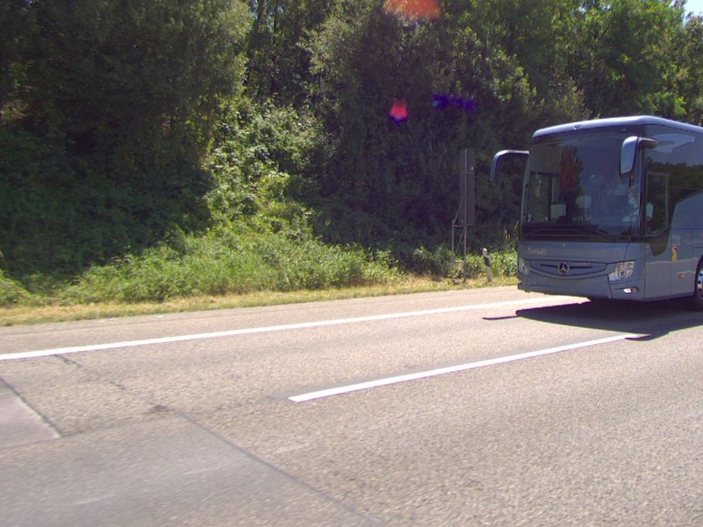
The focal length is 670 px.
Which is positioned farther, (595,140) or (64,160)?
(64,160)

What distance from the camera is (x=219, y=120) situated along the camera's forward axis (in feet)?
76.1

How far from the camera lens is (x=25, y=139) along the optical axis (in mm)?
17367

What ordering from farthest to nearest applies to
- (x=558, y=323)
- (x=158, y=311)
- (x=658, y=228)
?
(x=158, y=311)
(x=658, y=228)
(x=558, y=323)

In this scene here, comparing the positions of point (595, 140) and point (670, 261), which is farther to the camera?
point (595, 140)

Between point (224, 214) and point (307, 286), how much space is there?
12.6ft

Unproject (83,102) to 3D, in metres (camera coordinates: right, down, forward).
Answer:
(-7.34, -4.26, 18.46)

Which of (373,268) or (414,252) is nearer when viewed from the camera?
(373,268)

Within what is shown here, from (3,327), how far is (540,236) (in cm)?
920

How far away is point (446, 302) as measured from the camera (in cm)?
1304

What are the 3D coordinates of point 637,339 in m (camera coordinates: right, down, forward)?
(3.81, 0.98, 8.80)

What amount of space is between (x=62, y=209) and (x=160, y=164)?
3.69 metres

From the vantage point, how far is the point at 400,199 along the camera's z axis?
73.3 ft

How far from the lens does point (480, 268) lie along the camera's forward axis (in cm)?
2084

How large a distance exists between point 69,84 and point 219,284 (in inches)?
274

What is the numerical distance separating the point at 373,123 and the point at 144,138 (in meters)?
7.35

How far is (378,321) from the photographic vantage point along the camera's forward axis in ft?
35.1

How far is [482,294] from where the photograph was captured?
1472cm

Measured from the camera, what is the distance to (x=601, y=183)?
1304 cm

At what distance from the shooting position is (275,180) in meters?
22.1

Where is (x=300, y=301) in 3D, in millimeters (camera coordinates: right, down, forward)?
(-1007, 726, 13594)

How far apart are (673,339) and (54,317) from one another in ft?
31.4

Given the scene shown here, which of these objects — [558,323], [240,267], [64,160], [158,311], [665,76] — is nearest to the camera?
[558,323]
